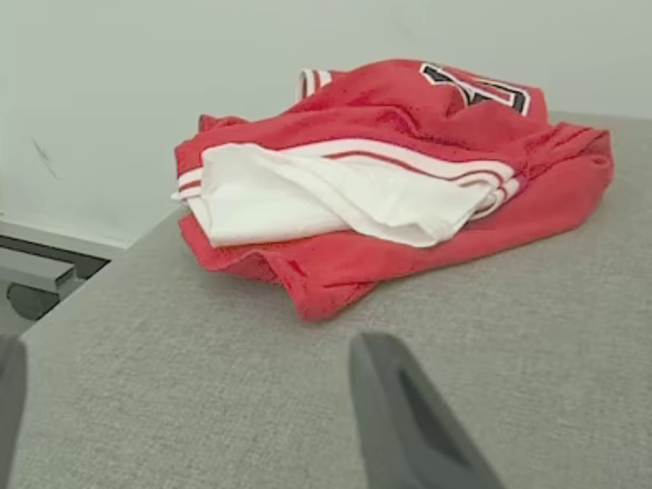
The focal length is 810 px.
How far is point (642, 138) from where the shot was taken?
506 mm

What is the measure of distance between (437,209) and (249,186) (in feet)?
0.284

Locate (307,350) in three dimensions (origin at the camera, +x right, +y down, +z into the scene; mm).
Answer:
(-8, 43, 330)

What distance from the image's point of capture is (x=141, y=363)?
33.3cm

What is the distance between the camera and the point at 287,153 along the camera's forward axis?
15.91 inches

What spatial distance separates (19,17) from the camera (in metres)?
0.911

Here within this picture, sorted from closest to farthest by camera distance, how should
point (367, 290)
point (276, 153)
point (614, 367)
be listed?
1. point (614, 367)
2. point (367, 290)
3. point (276, 153)

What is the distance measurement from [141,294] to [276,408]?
0.115 meters

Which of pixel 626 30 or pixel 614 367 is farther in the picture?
pixel 626 30

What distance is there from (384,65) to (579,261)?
5.98 inches

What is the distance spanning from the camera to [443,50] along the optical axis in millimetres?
761

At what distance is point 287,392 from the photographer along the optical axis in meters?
0.309

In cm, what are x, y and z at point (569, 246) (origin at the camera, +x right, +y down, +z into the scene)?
(10.7, 0.2, 38.6)

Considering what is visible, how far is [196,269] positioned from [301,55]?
1.489 feet

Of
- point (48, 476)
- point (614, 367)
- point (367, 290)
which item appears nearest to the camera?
point (48, 476)

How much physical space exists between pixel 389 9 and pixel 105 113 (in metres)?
0.344

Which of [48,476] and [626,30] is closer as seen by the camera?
[48,476]

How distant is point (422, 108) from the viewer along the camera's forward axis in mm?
415

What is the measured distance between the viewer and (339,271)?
35.7cm

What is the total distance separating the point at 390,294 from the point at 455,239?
1.63 inches

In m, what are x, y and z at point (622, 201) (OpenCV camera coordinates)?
(0.141, -0.019, 0.424)

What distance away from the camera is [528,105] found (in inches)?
18.02

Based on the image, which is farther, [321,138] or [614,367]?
[321,138]
